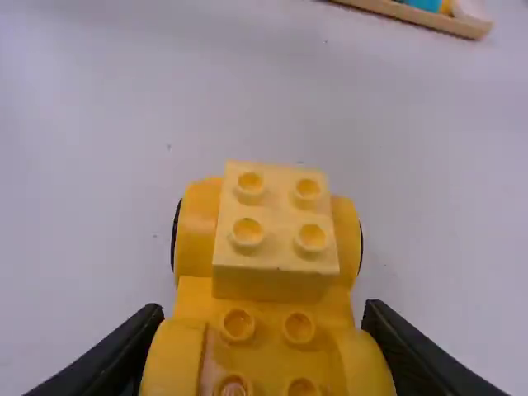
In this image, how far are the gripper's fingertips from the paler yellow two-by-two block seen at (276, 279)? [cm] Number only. 1.8
